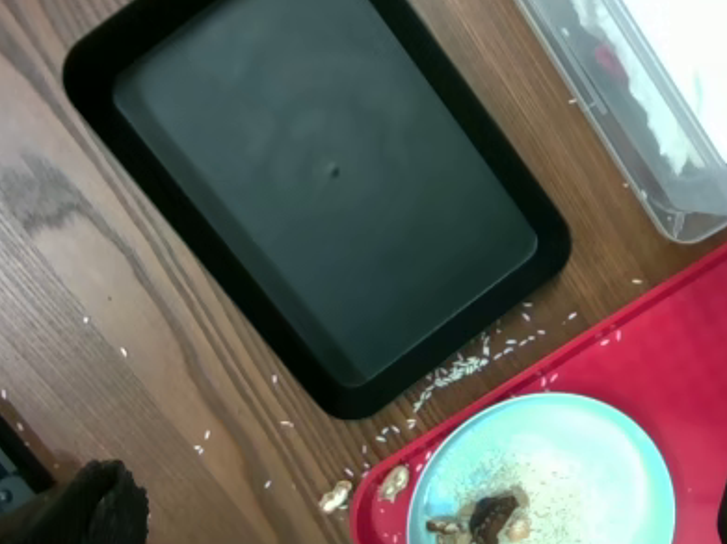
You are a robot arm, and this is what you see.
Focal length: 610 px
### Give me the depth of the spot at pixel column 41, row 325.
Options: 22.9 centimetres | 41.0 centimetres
41.0 centimetres

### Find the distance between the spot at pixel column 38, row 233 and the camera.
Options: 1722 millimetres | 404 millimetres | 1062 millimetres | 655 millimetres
404 millimetres

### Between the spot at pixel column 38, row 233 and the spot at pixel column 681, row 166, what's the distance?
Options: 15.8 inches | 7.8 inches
15.8 inches

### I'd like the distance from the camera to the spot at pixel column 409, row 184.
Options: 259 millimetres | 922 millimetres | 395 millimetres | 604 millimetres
395 millimetres

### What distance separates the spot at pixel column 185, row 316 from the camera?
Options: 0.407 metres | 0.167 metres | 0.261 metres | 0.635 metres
0.407 metres

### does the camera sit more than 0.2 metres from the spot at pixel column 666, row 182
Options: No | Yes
Yes

